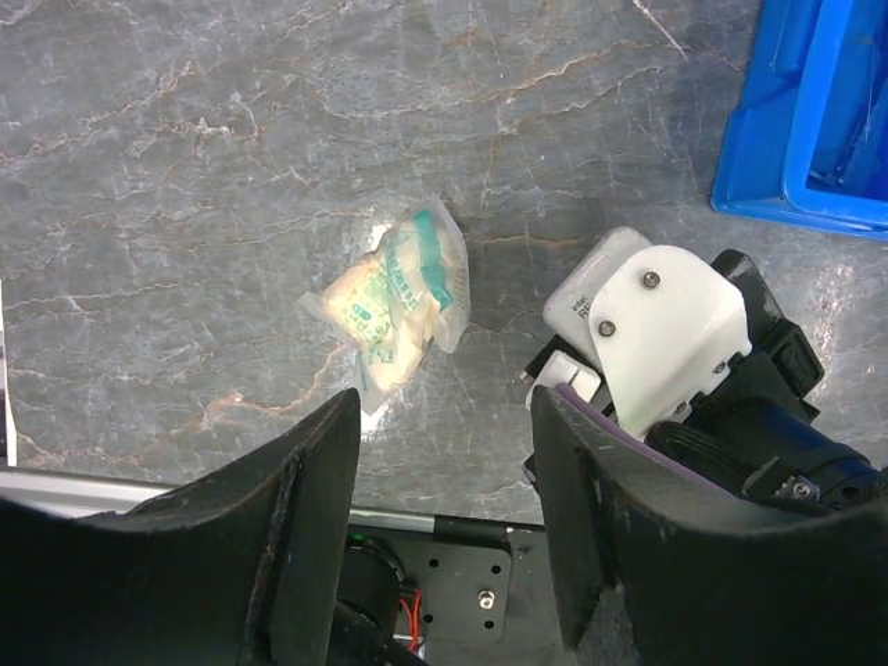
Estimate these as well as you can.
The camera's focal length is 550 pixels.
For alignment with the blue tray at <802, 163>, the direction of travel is right.
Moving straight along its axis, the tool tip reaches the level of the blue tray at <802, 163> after 4.9in.
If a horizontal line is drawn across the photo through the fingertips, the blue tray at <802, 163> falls above it.
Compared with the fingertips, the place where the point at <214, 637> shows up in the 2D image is lower.
